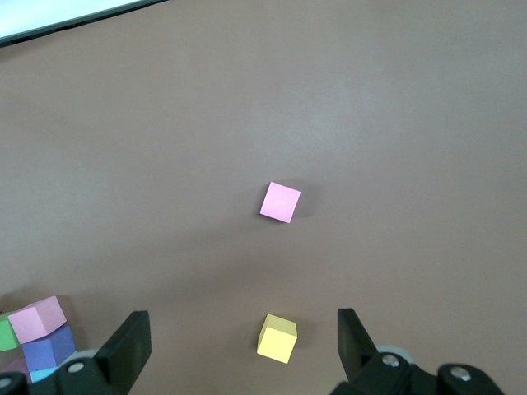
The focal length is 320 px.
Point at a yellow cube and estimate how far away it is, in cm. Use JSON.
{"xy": [277, 339], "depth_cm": 61.5}
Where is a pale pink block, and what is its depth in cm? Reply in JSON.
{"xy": [281, 201], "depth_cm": 59.2}
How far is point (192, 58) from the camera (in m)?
0.629
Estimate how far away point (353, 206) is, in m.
0.646
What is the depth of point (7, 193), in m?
0.664
